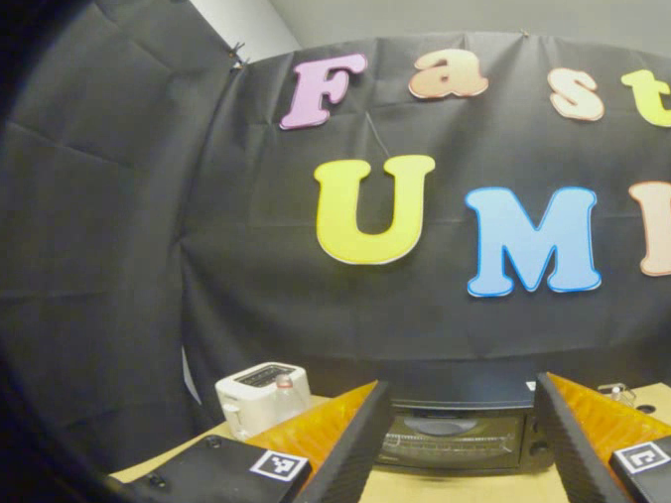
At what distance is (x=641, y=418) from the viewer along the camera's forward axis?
0.058 meters

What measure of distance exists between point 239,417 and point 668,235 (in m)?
1.227

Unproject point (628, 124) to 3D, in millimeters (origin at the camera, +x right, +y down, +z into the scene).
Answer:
(881, -479, 603)

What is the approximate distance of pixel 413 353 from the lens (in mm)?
795

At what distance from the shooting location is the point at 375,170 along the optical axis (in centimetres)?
89.3

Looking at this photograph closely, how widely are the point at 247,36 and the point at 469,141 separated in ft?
6.826

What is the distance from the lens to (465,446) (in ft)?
1.339

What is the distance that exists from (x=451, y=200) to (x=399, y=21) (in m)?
2.299

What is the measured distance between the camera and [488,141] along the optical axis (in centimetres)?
78.2

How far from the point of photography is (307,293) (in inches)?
36.11

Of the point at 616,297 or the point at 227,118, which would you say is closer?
the point at 616,297

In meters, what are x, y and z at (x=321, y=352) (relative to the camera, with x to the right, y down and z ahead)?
(-0.059, 0.329, 0.893)

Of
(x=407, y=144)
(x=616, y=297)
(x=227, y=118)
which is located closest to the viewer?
(x=616, y=297)

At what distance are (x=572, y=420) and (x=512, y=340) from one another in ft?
2.432

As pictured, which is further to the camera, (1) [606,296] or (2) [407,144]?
(2) [407,144]

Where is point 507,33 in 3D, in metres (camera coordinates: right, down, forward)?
(0.553, -0.964, 0.809)

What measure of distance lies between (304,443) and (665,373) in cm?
104.2

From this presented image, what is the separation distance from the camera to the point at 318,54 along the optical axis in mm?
1090

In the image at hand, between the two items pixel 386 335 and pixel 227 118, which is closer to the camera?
pixel 386 335

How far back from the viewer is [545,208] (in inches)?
27.52

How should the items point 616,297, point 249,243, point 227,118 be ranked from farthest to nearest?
point 227,118
point 249,243
point 616,297

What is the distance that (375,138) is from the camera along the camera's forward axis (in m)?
0.909

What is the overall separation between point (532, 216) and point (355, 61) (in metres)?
0.911
